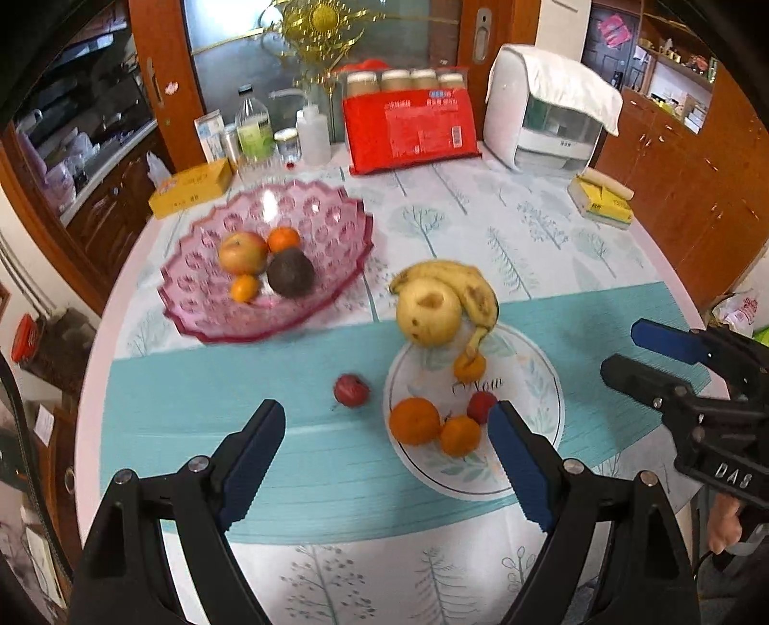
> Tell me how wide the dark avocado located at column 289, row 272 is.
0.05 metres
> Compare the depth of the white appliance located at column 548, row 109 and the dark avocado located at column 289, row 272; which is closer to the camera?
The dark avocado
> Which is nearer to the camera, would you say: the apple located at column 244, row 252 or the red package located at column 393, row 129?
The apple
